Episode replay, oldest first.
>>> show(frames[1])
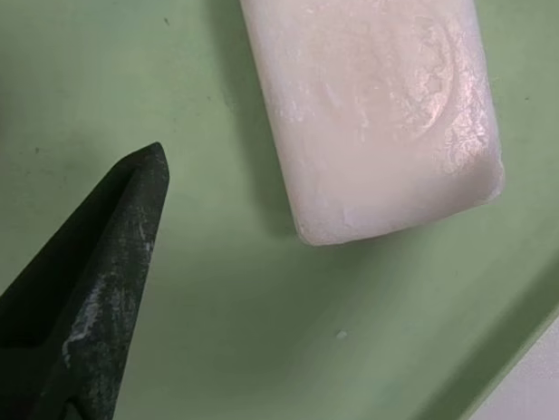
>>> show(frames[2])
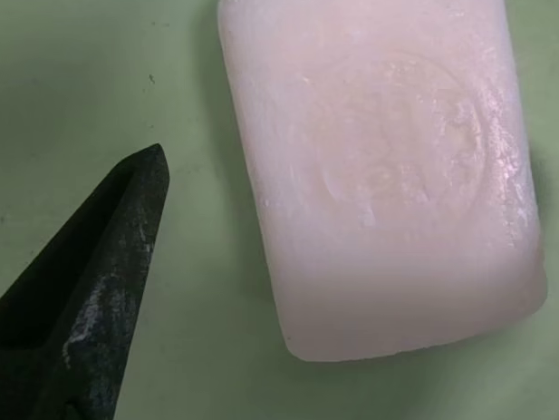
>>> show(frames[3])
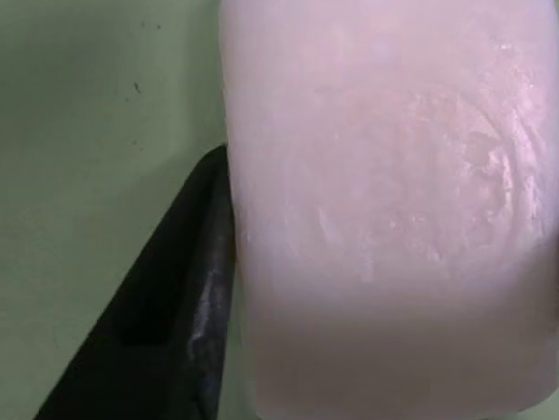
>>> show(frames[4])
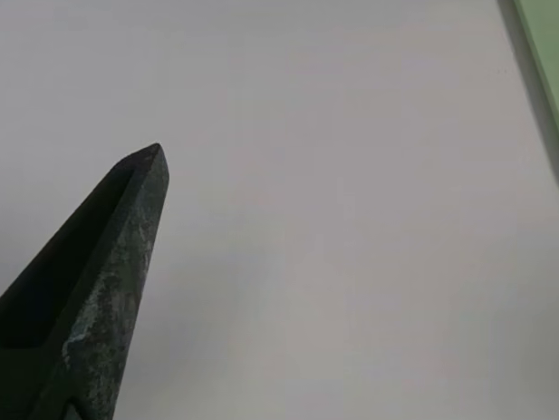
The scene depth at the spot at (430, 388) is 0.31 m.
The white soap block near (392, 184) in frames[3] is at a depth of 0.10 m.
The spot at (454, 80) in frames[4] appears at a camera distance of 0.37 m.
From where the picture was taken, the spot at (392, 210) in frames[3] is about 0.10 m away.
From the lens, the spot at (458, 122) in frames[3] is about 0.10 m away.
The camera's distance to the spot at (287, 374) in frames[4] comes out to 0.32 m.
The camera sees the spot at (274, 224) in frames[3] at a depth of 0.10 m.
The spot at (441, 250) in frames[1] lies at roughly 0.18 m from the camera.
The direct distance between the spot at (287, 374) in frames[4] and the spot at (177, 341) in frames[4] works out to 0.06 m.
